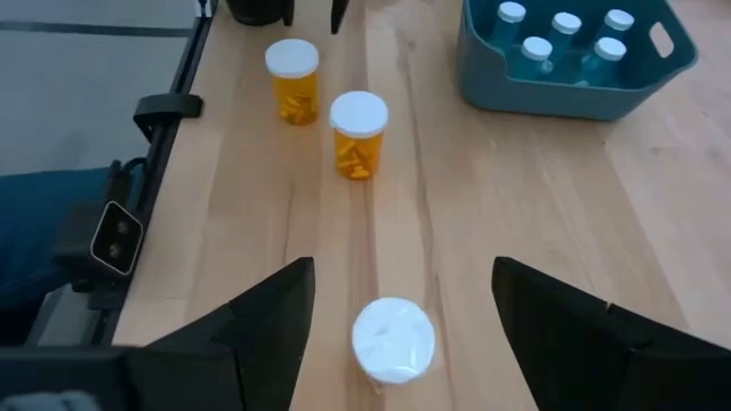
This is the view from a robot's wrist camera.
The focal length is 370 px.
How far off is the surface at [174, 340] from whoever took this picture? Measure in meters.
0.060 m.
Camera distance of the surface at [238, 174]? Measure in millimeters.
328 mm.
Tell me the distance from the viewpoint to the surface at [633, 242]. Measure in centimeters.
31.1 cm.
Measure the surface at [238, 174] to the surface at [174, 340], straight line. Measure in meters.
0.285 m.
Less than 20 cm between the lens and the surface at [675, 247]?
No.
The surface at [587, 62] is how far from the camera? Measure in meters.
0.370 m.
